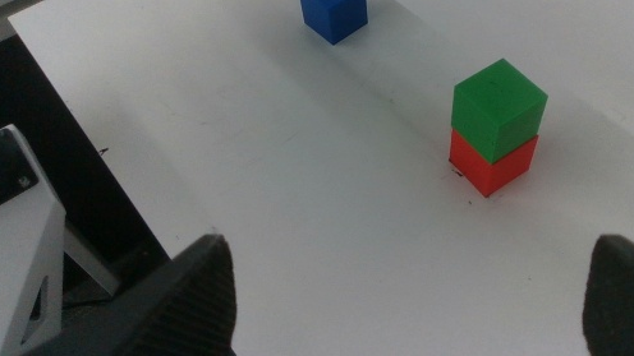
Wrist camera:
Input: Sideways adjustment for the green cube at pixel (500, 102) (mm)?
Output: right by 80
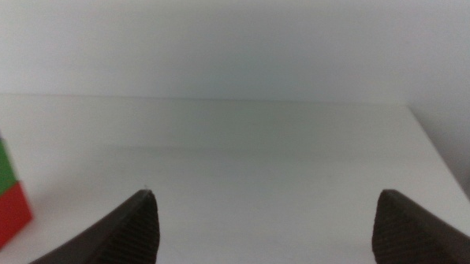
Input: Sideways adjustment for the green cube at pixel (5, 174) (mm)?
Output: left by 245
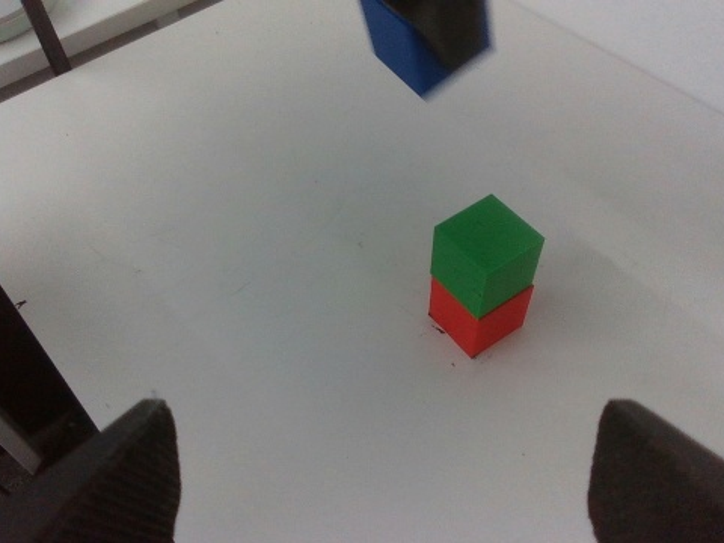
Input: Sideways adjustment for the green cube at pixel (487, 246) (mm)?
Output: right by 78
